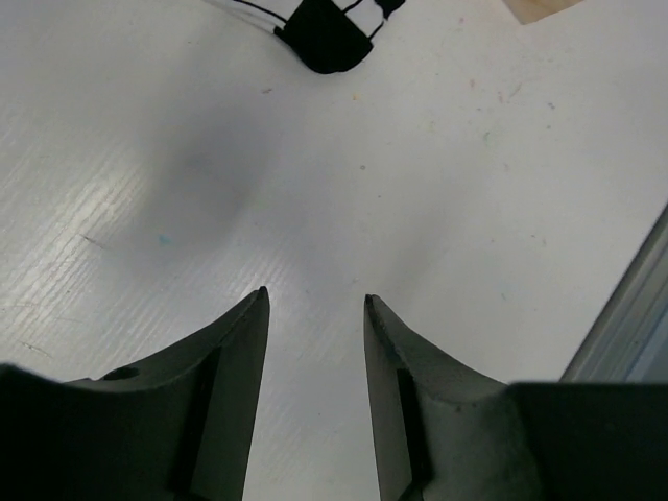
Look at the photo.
range to the black fabric at <318, 31>: 228 mm.
